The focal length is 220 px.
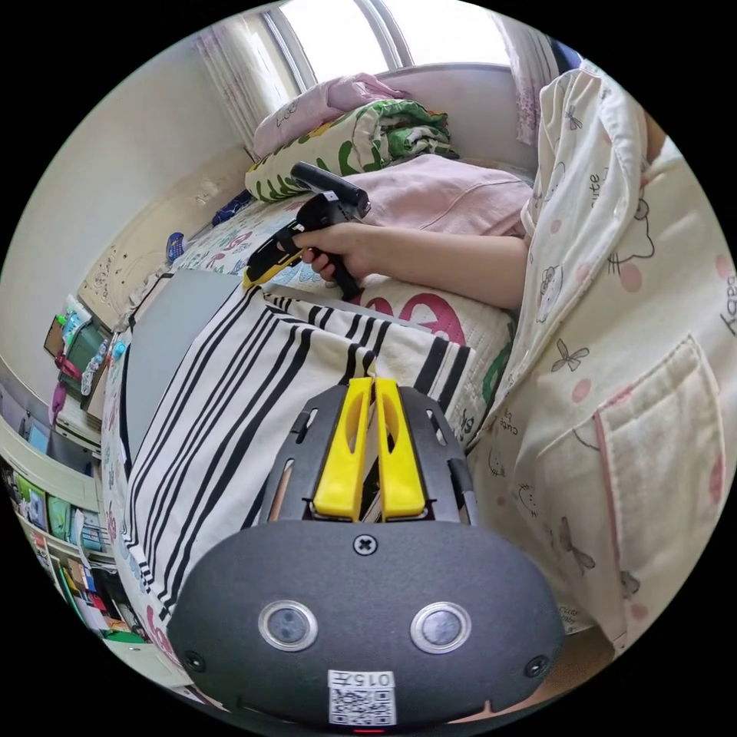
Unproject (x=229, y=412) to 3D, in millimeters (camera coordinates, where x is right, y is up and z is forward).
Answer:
(-247, -63, 325)

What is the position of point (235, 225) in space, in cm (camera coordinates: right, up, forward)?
(-107.9, 119.6, 125.5)

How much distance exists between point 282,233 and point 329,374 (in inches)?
10.89

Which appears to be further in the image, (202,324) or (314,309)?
(202,324)

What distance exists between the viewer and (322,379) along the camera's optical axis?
30.5 cm

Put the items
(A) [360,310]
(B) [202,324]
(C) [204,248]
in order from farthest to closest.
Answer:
(C) [204,248] > (B) [202,324] > (A) [360,310]

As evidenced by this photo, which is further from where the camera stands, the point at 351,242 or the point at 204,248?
the point at 204,248

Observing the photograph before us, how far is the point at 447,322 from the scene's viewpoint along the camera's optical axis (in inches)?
13.59

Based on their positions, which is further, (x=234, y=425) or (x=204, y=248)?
(x=204, y=248)

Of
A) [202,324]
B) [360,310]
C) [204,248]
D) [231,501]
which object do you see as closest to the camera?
[231,501]

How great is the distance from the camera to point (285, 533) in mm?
48

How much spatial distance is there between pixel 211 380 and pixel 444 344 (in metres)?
0.435

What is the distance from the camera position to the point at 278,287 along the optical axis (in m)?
0.462

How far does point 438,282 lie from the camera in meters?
0.348

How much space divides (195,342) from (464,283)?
2.019 ft

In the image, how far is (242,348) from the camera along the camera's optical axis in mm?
385

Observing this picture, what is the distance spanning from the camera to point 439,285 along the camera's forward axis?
354 mm

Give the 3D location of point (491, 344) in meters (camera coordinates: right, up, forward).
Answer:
(0.207, 0.055, 0.337)

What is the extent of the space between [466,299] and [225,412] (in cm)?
47.8

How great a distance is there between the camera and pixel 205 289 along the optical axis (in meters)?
0.665

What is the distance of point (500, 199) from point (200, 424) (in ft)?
2.671

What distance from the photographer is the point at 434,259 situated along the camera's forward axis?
0.319 m

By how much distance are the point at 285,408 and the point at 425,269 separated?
0.319m
